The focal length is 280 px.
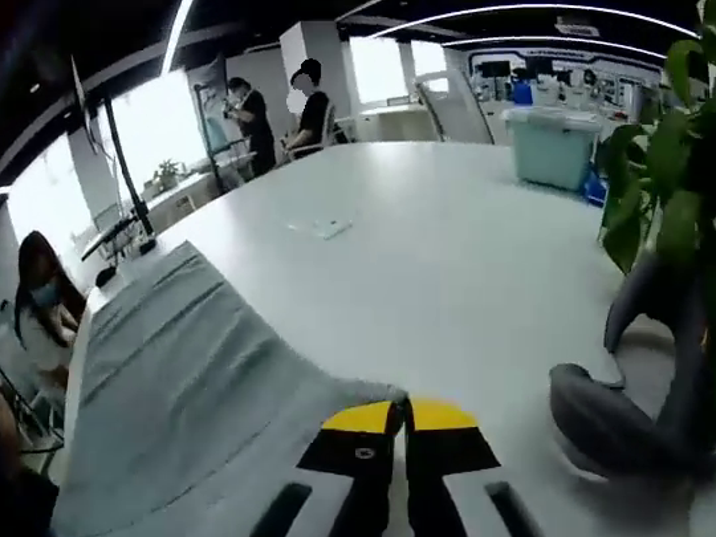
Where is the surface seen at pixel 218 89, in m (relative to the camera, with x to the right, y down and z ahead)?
(-1.061, -1.286, 1.544)

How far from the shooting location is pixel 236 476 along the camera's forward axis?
0.465 feet

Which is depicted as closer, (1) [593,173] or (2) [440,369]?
(2) [440,369]

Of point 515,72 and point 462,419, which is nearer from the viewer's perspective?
point 462,419

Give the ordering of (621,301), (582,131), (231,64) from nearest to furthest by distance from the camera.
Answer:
(621,301) < (582,131) < (231,64)

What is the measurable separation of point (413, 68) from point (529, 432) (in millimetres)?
6935

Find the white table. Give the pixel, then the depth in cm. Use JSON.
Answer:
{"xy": [456, 244], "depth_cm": 32.0}

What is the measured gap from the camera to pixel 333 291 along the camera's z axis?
30.3cm

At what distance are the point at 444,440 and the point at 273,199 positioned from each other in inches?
27.29

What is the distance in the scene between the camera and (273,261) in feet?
1.292

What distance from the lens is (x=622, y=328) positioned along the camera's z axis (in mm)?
138

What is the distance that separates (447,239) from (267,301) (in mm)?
231

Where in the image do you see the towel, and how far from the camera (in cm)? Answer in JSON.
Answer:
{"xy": [178, 390], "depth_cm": 20.9}

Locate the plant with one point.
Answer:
(695, 204)

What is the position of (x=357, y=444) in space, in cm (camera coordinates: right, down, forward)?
(-0.2, 5.4, 7.4)

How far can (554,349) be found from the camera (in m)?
0.169

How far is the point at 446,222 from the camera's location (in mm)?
370

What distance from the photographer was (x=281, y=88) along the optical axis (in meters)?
4.142

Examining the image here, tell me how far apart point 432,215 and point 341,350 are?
254 millimetres

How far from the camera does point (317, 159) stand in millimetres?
1011
